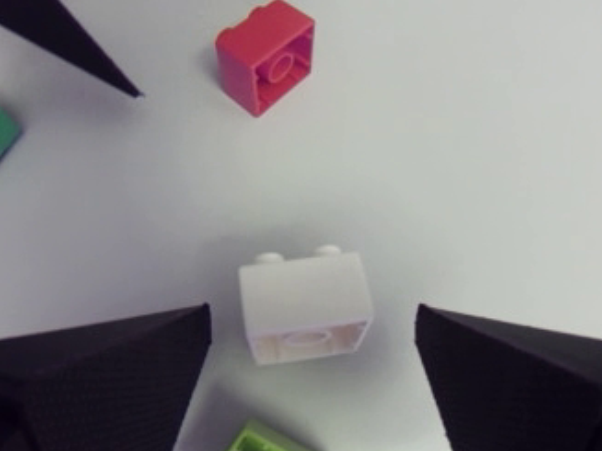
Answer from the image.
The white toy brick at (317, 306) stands 3.8 cm high.
